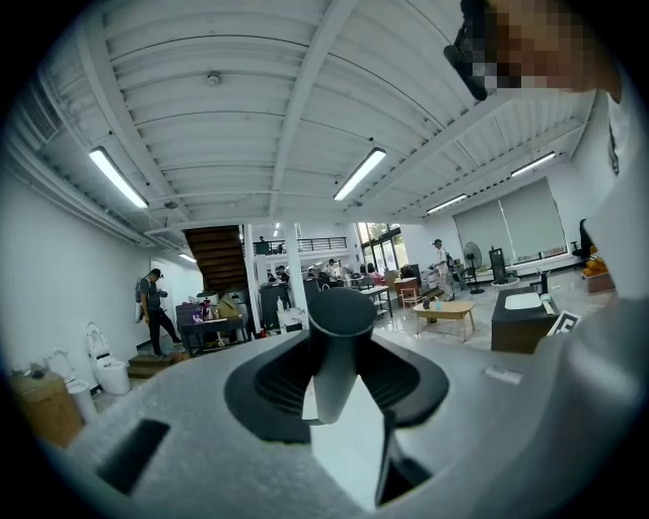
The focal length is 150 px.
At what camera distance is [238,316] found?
7.216 ft

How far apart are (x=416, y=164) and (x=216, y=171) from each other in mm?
2893

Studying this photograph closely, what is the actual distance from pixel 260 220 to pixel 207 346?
2599 mm

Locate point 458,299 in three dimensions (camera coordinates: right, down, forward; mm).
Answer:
(3511, 1155, 3331)

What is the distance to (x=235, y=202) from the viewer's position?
251.7 centimetres

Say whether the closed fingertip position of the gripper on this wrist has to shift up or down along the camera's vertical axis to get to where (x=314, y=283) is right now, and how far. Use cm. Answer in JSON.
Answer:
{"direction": "down", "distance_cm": 56.1}

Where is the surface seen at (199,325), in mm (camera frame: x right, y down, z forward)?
(-1915, 1023, 1753)

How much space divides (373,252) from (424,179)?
11.690ft

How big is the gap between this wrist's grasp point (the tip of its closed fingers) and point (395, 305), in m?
4.883

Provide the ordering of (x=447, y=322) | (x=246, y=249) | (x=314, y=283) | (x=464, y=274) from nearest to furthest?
(x=447, y=322)
(x=246, y=249)
(x=314, y=283)
(x=464, y=274)

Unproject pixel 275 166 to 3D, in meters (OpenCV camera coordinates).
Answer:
(-0.704, -1.191, 1.788)

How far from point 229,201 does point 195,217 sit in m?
0.849

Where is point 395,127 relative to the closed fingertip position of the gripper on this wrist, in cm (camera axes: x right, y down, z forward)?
(81.5, -164.8, 134.4)

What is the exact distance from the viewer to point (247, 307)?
3215 millimetres

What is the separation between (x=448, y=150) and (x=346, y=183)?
6.042 ft

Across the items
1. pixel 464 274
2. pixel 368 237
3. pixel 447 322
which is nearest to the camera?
pixel 447 322

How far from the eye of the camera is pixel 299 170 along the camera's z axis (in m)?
2.112

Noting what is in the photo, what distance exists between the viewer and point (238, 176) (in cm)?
191.9

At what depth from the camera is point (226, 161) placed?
1.571m

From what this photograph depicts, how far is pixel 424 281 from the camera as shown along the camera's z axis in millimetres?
5173

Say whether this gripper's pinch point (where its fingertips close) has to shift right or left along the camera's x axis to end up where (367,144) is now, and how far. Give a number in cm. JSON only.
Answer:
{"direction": "right", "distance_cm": 50.8}

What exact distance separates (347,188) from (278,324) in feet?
9.357

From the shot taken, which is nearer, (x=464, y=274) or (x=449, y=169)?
(x=449, y=169)

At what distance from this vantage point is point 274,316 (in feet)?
9.502

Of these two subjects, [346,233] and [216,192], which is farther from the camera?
[346,233]

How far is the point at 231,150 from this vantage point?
1.436 meters

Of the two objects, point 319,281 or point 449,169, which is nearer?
point 449,169
